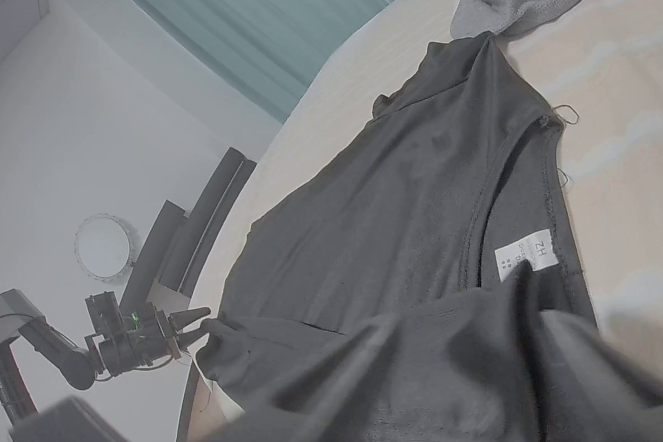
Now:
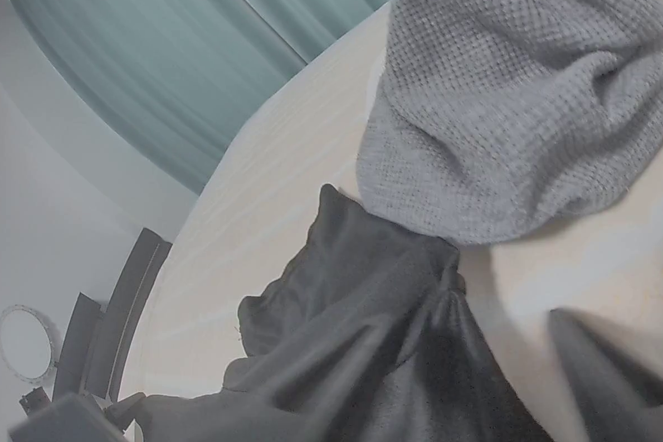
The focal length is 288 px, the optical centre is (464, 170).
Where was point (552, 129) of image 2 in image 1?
out of view
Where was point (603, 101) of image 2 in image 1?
out of view
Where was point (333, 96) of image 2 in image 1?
[424, 13]
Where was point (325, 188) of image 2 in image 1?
[429, 44]
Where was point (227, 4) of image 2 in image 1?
out of view
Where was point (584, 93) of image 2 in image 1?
out of view
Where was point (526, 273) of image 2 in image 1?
[517, 43]
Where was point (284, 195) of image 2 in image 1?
[395, 63]
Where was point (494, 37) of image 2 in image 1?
out of view
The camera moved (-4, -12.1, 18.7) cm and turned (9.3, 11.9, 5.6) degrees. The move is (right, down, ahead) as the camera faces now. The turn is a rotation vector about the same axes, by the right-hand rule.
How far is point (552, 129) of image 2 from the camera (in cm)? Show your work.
Same point in image 1: out of view, so can't triangulate
Estimated depth: about 7.7 cm
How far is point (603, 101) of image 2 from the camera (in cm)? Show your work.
Same point in image 1: out of view, so can't triangulate
Estimated depth: about 8.5 cm
